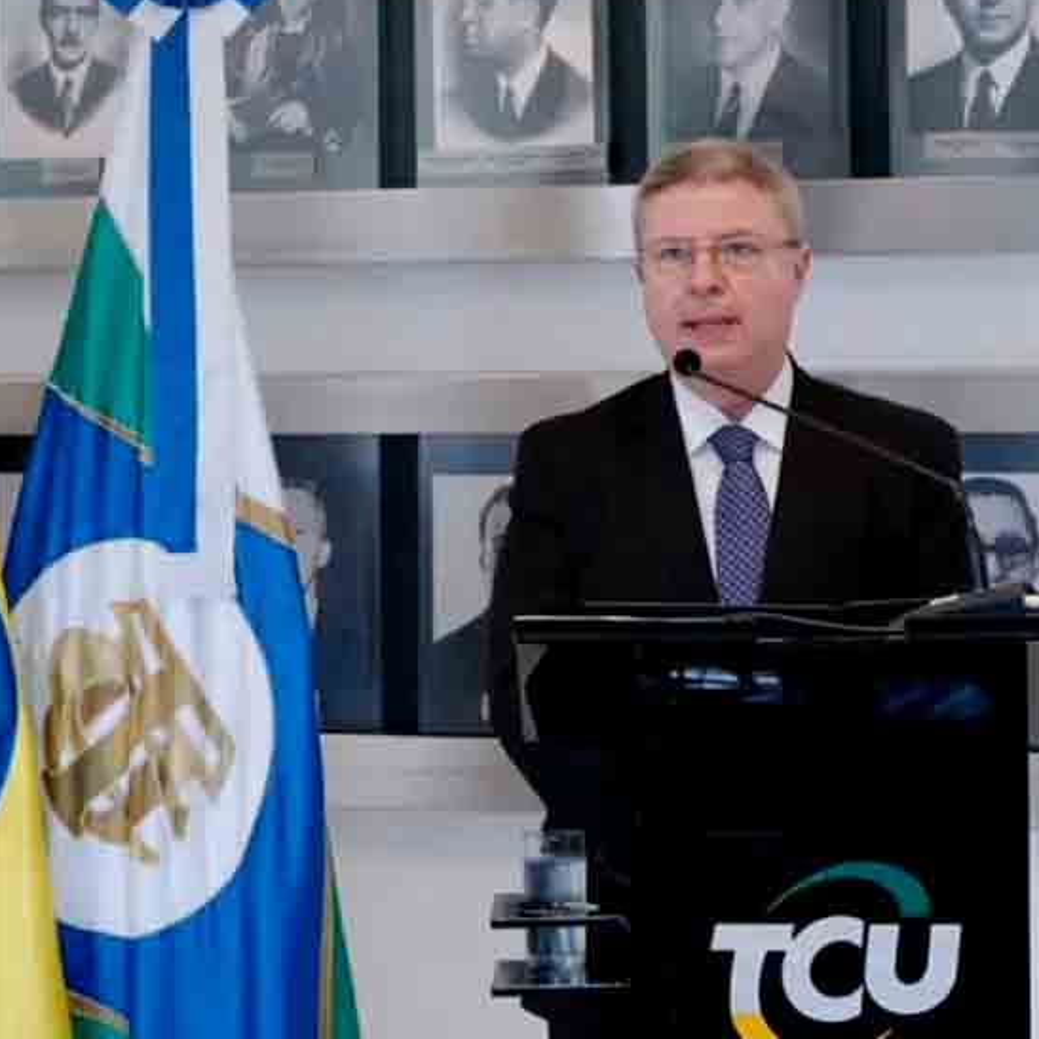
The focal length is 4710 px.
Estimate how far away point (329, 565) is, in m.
6.074
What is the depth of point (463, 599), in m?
6.027
